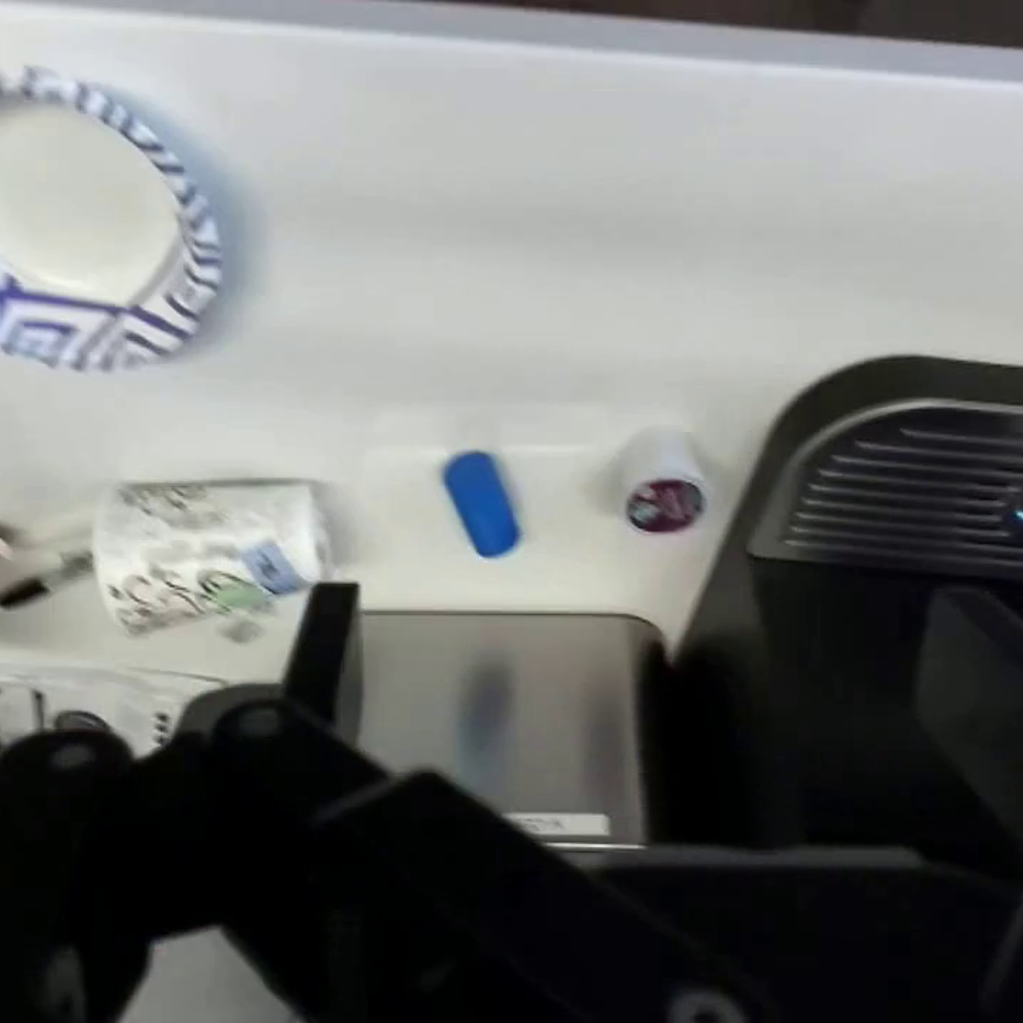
**Which way, left or right, should the view swing so the shot moves off the coffee pod and onto the white cup?**
Left.

**Which side edge of the image does the blue block near (482, 505) manage to be nearer to than the white cup, left or right?**
Right.

**So that the arms' paths don't cross, which object should the right-hand arm in the image handle, the blue block near (482, 505) or the coffee pod?**
The coffee pod.

